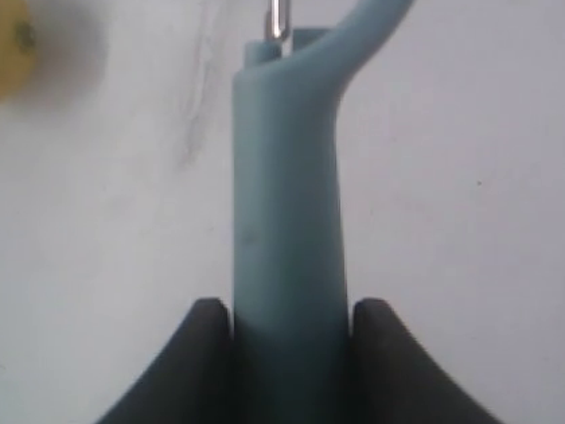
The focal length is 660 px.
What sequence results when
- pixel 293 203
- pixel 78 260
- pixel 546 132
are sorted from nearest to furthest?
pixel 293 203 → pixel 546 132 → pixel 78 260

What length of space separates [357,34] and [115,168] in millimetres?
169

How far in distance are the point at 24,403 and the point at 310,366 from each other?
0.227 metres

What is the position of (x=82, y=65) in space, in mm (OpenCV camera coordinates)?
(-80, -59, 265)

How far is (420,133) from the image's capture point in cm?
23.2

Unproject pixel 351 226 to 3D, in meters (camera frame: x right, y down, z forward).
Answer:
(0.025, 0.005, 0.242)

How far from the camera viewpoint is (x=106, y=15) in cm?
25.9

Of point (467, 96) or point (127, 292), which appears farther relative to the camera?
point (127, 292)

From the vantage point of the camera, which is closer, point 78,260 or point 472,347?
point 472,347

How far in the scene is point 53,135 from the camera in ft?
0.892

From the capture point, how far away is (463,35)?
0.738ft

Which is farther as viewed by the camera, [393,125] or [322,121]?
[393,125]

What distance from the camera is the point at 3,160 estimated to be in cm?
28.0

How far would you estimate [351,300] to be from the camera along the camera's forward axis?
9.66 inches

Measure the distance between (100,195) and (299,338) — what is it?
183mm

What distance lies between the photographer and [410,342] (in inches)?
3.89

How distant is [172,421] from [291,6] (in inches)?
7.41

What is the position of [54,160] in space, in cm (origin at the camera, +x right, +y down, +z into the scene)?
(-9.4, -2.1, 27.3)

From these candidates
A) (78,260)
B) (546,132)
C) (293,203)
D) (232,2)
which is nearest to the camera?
(293,203)

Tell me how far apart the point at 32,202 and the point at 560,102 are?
207 millimetres

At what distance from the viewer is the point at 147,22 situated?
0.255m

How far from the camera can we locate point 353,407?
10.7 cm

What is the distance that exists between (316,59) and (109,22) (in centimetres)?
17.1
